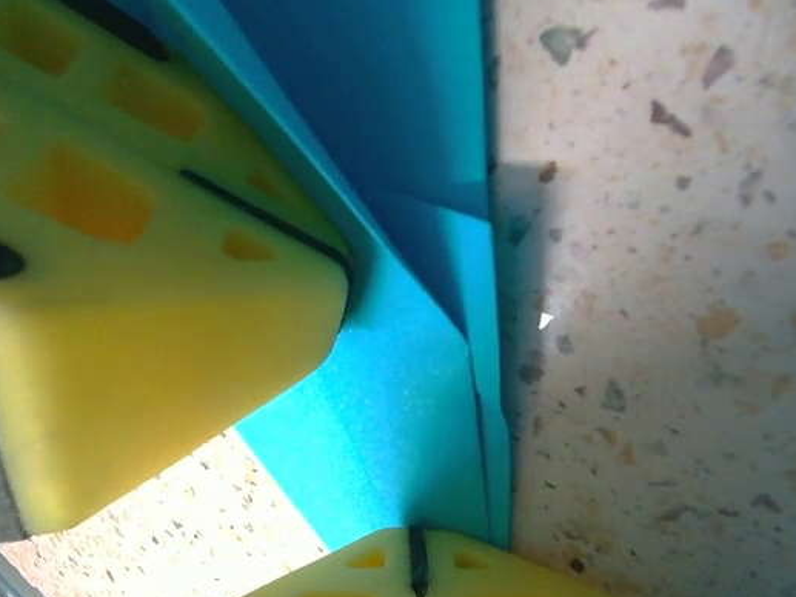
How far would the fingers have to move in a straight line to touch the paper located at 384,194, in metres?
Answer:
The gap is 0.057m.
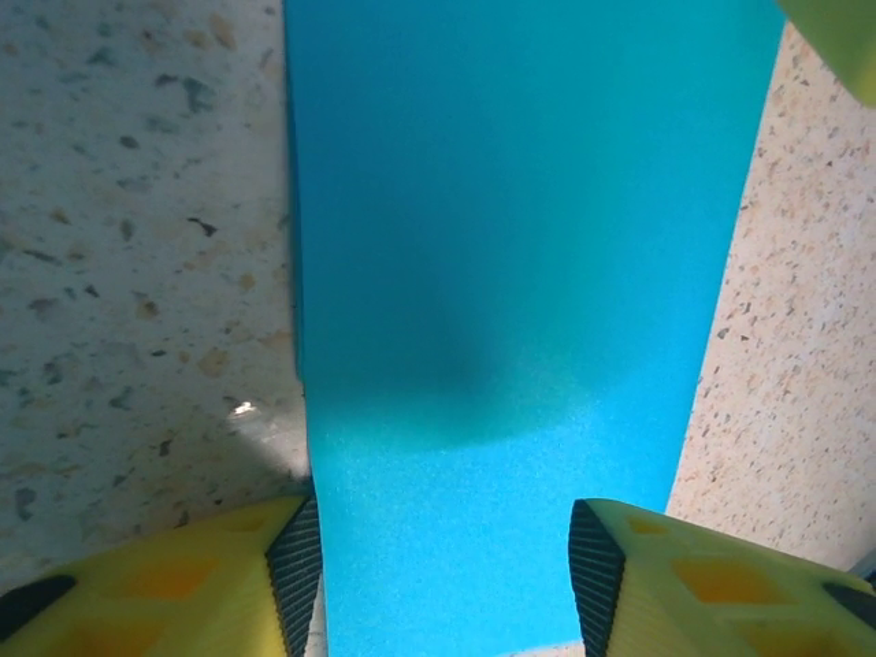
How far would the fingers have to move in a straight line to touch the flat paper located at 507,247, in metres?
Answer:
The gap is 0.049m.
